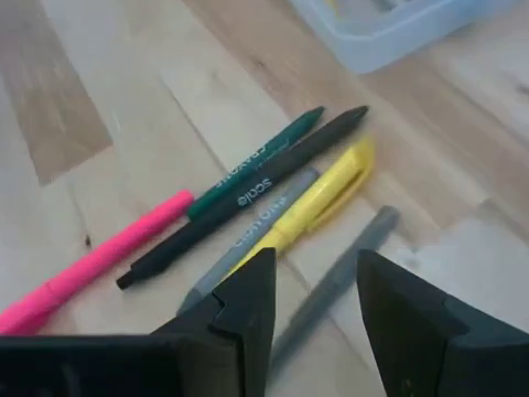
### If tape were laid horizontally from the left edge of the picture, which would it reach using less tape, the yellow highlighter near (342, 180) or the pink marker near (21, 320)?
the pink marker

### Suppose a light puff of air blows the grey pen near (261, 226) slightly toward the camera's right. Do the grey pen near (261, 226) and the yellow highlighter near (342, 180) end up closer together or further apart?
closer together

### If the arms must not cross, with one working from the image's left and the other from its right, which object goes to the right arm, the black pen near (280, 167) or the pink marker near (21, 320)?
the black pen

